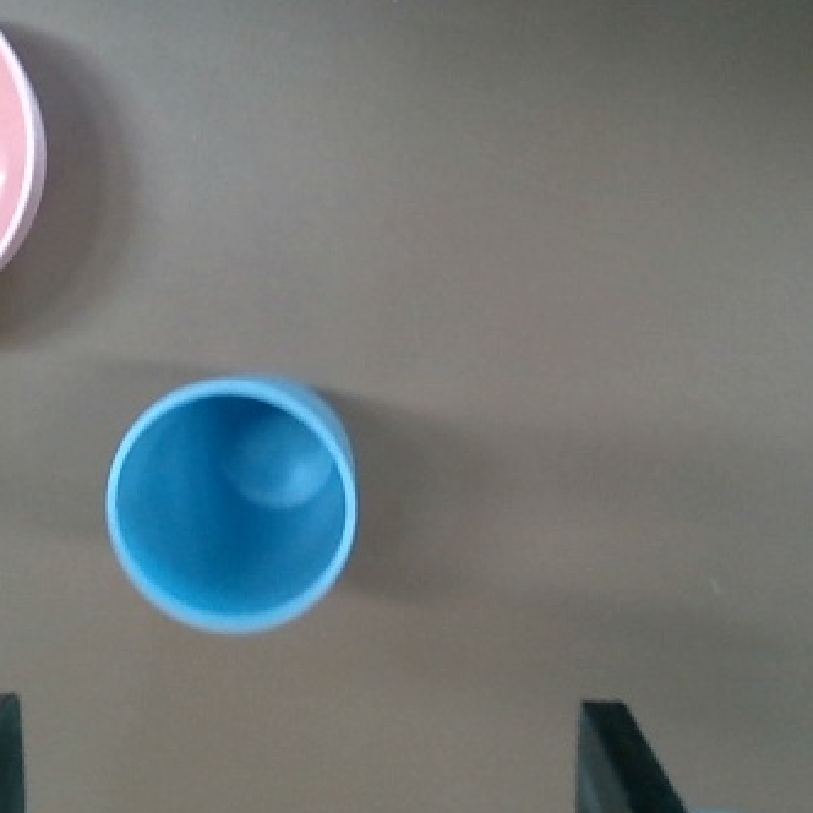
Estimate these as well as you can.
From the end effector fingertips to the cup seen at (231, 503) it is 23.4 cm.
